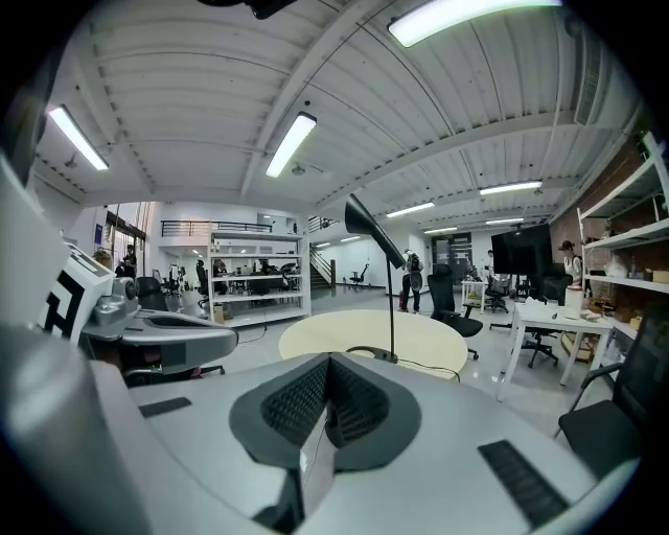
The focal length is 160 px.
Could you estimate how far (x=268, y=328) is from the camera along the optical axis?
9.884ft

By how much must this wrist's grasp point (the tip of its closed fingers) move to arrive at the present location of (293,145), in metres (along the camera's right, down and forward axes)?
(-0.417, -1.539, 1.416)

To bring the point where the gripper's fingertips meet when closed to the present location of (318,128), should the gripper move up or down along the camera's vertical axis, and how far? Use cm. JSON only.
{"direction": "up", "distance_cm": 194.6}

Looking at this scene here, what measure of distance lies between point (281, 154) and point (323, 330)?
2.05 metres

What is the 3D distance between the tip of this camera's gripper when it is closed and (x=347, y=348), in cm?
74.8

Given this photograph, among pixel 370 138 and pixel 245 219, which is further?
pixel 245 219

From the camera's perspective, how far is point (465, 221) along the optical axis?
14.433 feet

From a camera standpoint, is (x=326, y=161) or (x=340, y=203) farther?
(x=340, y=203)

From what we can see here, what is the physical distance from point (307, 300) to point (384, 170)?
3.27m

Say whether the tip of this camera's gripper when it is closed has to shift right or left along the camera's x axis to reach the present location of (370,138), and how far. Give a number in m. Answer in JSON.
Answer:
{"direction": "right", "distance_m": 0.581}

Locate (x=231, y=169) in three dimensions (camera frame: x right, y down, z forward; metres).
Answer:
(-1.755, -1.868, 2.276)

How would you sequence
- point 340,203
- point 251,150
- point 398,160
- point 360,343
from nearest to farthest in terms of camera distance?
1. point 360,343
2. point 251,150
3. point 398,160
4. point 340,203

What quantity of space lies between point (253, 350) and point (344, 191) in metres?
3.53

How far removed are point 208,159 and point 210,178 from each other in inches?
23.81

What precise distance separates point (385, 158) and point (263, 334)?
3.76 meters

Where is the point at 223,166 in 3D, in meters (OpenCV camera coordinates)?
(-1.845, -1.864, 2.137)

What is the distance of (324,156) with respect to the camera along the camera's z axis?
2.23 meters

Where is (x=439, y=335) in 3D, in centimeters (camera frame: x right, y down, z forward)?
(63.7, 35.9, 78.6)

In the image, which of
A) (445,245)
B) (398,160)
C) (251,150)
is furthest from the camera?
(445,245)

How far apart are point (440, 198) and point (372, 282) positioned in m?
3.61

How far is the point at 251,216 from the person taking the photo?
8178 mm

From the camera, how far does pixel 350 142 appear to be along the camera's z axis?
6.304ft

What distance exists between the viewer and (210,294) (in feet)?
7.90

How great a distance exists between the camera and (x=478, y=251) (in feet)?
14.70

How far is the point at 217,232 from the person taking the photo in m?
2.58

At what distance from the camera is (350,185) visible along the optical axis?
123.23 inches
